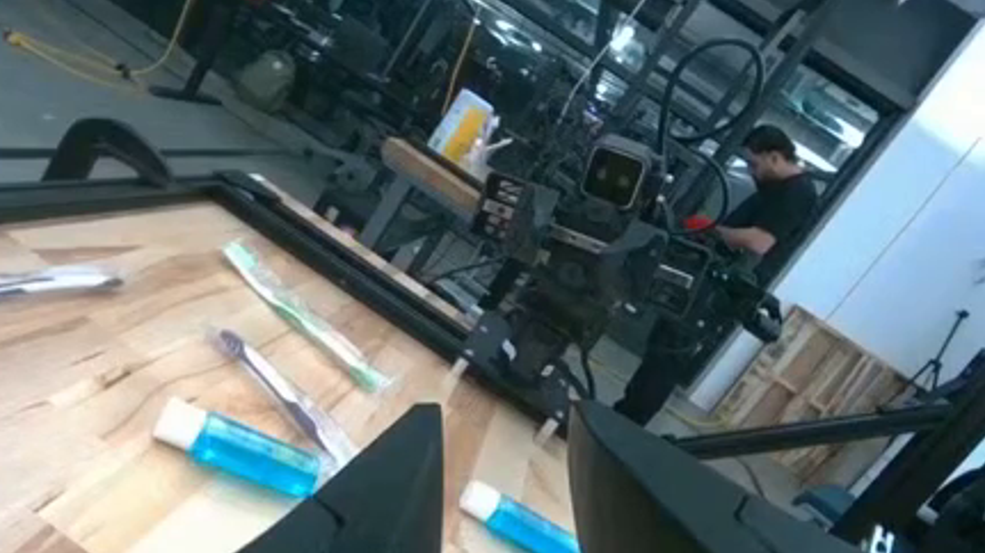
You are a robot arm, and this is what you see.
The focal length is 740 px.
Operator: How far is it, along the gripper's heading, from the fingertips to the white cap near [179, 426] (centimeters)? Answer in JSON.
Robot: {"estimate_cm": 24.7}
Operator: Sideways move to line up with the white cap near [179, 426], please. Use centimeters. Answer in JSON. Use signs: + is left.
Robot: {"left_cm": 15.2}
